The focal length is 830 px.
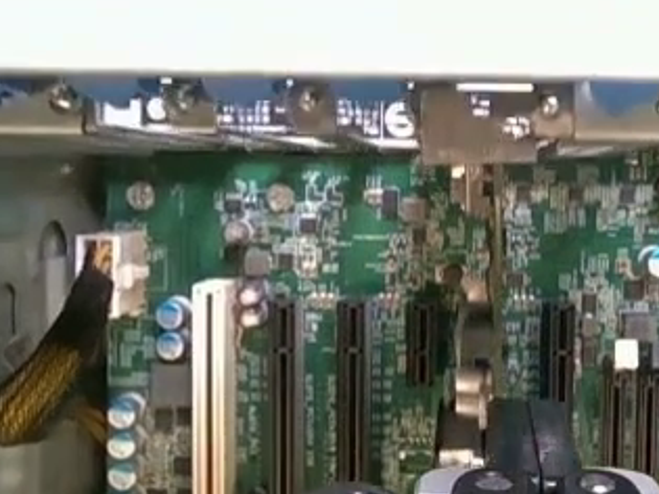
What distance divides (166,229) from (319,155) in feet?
0.168

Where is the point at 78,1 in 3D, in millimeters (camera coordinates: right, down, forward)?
(-29, -29, 99)

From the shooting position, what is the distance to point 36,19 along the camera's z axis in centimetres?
10.0

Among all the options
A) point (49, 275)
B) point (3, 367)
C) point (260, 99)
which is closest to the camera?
point (260, 99)

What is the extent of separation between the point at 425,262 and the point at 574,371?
0.182 ft

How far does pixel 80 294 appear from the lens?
0.211 metres

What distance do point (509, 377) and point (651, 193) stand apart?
7.1 centimetres

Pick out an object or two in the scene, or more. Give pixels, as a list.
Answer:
- gpu (469, 329)

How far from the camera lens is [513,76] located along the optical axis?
9.5cm

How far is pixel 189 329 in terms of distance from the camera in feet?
0.844

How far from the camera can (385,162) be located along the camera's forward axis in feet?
0.820

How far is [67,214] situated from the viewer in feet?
0.834

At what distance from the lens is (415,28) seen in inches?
3.75

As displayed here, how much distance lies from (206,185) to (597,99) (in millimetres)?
153

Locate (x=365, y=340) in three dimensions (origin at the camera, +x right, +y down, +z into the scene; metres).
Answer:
(0.011, 0.028, 0.249)

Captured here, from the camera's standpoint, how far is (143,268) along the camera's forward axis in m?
0.252

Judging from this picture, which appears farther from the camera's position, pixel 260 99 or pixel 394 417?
pixel 394 417

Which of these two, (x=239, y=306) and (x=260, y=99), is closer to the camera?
(x=260, y=99)
